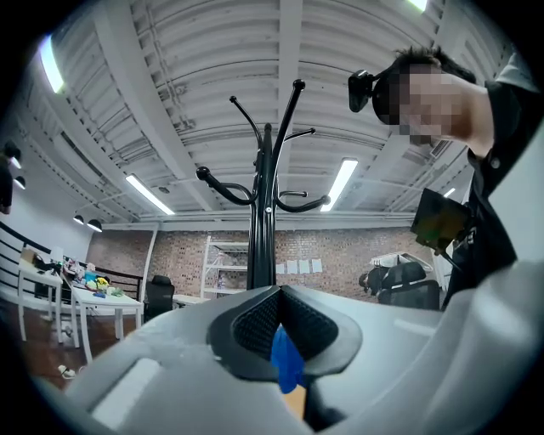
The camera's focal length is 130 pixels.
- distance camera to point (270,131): 40 centimeters
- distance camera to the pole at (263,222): 23 centimeters
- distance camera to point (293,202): 310 centimeters
